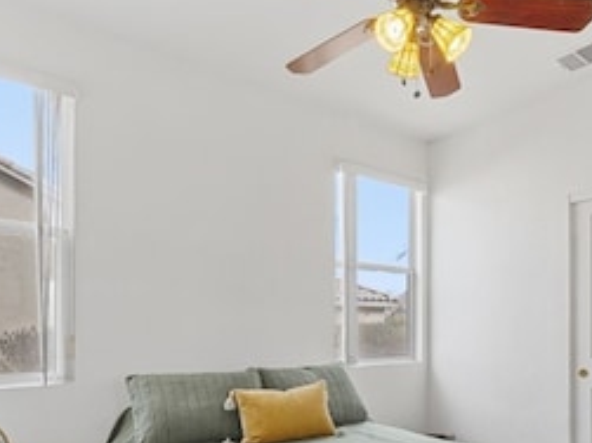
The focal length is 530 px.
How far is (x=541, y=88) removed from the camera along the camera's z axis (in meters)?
3.50

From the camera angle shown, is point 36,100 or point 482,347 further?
point 482,347

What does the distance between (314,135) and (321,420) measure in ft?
6.61

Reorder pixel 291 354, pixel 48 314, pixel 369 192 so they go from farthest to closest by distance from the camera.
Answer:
pixel 369 192
pixel 291 354
pixel 48 314

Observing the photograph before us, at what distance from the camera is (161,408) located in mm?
2646

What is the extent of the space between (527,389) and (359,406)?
4.00 ft

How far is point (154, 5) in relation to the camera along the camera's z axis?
2990mm

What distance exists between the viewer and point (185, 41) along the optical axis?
3279mm

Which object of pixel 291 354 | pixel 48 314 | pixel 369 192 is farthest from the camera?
pixel 369 192

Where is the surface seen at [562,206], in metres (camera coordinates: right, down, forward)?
(1.76, -0.09, 3.35)

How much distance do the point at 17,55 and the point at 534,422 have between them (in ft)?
11.8

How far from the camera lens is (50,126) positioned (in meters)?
3.10

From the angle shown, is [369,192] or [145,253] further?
[369,192]

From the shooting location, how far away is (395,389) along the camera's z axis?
154 inches

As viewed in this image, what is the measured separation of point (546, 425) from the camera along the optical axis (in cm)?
316

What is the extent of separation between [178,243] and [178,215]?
16 centimetres

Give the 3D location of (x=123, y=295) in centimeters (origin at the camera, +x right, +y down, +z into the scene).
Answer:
(-90, 45, 306)

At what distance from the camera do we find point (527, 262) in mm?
3513

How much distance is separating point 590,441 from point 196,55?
3.33m

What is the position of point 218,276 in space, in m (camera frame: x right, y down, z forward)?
(-0.44, 0.38, 3.37)

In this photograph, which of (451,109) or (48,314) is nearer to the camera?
(48,314)

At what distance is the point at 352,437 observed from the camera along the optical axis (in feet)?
8.88

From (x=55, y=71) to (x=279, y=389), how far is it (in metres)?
2.01
